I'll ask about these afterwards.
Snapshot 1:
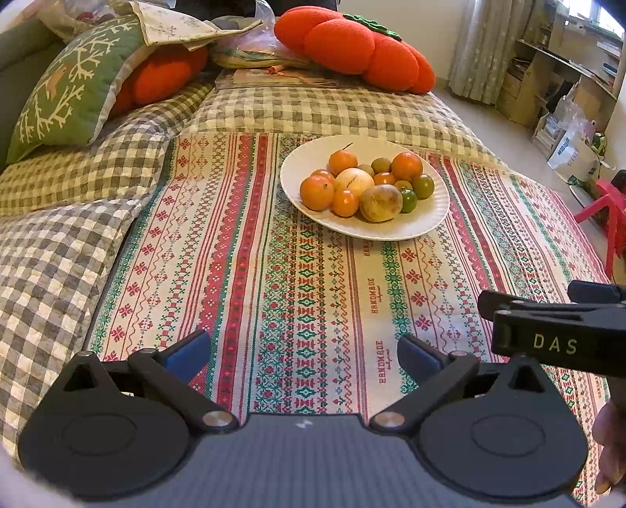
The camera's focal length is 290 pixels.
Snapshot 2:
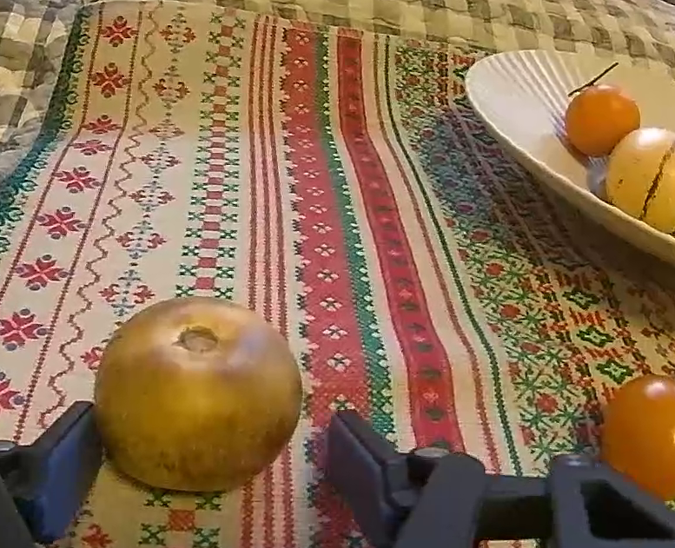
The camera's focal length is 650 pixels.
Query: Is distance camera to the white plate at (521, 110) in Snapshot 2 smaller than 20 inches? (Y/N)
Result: Y
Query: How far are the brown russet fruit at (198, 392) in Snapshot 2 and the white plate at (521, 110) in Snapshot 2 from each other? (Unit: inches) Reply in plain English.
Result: The estimated distance from the white plate at (521, 110) in Snapshot 2 to the brown russet fruit at (198, 392) in Snapshot 2 is 9.0 inches.
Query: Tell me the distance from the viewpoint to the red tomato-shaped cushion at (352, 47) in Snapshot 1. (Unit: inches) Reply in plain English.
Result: Measured from the camera, the red tomato-shaped cushion at (352, 47) in Snapshot 1 is 16.1 inches away.
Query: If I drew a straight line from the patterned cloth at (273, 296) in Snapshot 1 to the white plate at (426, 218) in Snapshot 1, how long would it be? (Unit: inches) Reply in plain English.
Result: Taking depth into account, the patterned cloth at (273, 296) in Snapshot 1 and the white plate at (426, 218) in Snapshot 1 are 7.6 inches apart.
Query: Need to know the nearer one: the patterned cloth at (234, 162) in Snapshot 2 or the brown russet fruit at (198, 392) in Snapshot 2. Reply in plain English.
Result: Between the brown russet fruit at (198, 392) in Snapshot 2 and the patterned cloth at (234, 162) in Snapshot 2, the nearer to the camera turns out to be the brown russet fruit.
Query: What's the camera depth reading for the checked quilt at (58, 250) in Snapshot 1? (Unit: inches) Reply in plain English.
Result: The range from the camera to the checked quilt at (58, 250) in Snapshot 1 is 9.8 inches.
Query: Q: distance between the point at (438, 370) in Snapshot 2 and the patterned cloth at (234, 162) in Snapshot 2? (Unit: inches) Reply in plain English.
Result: Measured in 3D, the distance from the point at (438, 370) in Snapshot 2 to the patterned cloth at (234, 162) in Snapshot 2 is 5.6 inches.
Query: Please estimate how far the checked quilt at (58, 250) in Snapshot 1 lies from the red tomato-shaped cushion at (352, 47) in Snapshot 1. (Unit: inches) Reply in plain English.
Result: The distance from the checked quilt at (58, 250) in Snapshot 1 to the red tomato-shaped cushion at (352, 47) in Snapshot 1 is 21.8 inches.
